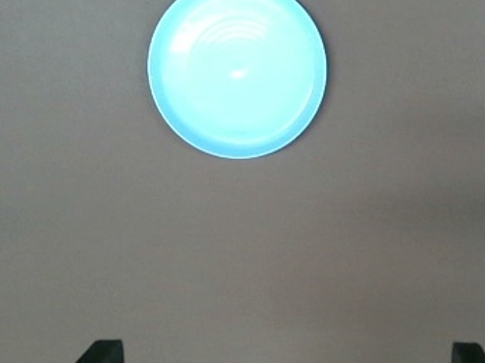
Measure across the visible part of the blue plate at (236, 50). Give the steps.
Actual span ≈ 18.5 cm
Edges: (149, 67), (325, 67)
Apparent span = 325 − 149 = 176 px
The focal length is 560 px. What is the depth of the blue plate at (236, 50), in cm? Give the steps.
Distance = focal length × actual span ÷ apparent span = 560 × 18.5 ÷ 176 = 58.9 cm
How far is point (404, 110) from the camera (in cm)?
59.7
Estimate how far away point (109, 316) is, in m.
0.644
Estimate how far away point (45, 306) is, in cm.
64.3
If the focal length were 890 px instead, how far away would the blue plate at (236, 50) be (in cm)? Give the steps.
Distance = focal length × actual span ÷ apparent span = 890 × 18.5 ÷ 176 = 93.6 cm
